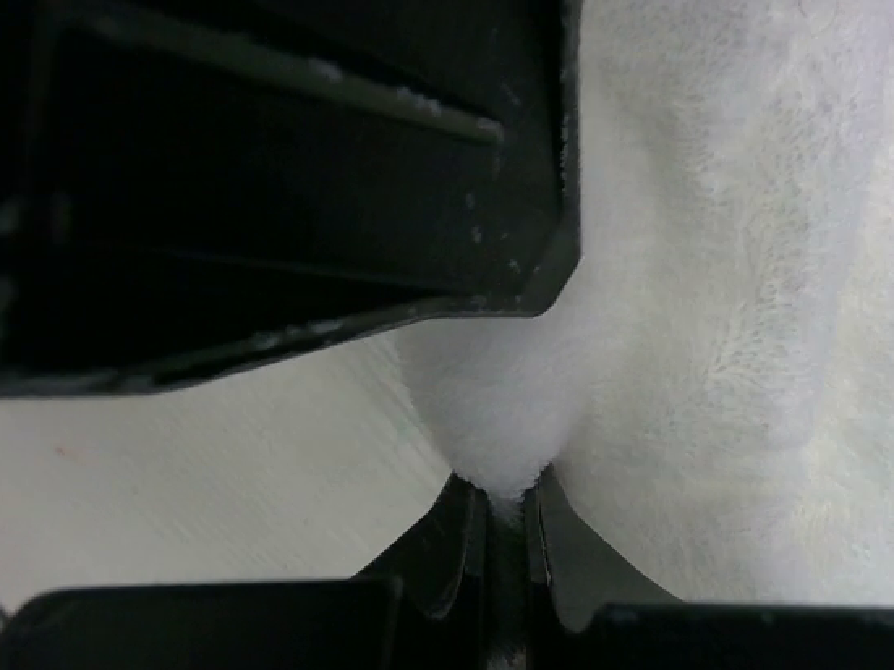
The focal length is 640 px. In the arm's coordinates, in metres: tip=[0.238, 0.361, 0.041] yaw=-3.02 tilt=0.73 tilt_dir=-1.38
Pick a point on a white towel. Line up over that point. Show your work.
White towel: at (504, 462)
Spot straight below the gripper: (508, 472)
Offset right in the image ≈ 0.001 m
Offset up in the image ≈ 0.008 m
Image right, in the arm's axes = (cos(yaw), sin(yaw)) = (cos(-3.02), sin(-3.02)) = (-0.993, -0.121)
Image up, in the arm's axes = (-sin(yaw), cos(yaw)) = (0.121, -0.993)
Move = offset right · image right + offset up · image up = 0.001 · (-0.993, -0.121) + 0.008 · (0.121, -0.993) = (0.000, -0.008) m
Target = tip + move = (0.238, 0.361) + (0.000, -0.008) = (0.238, 0.353) m
Distance to move = √(0.000² + (-0.008)²) = 0.008 m
Lined up to begin with (within 0.02 m)? 0.008 < 0.02, so yes
